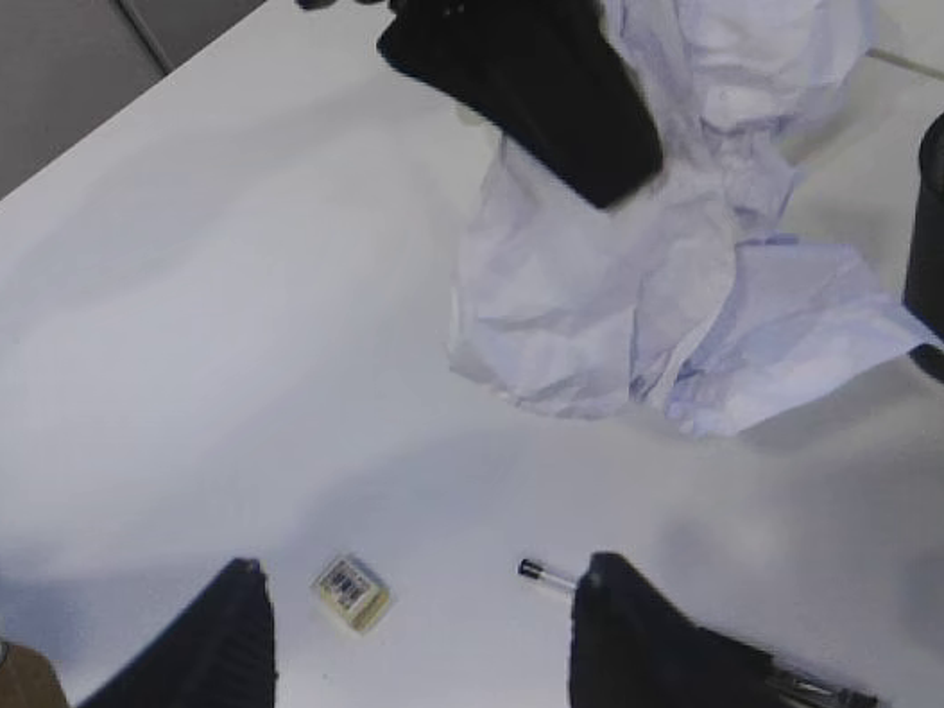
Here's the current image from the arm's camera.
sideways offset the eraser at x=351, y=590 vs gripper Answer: Probably 27 mm to the left.
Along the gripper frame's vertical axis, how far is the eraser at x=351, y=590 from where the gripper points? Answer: Move 192 mm down.
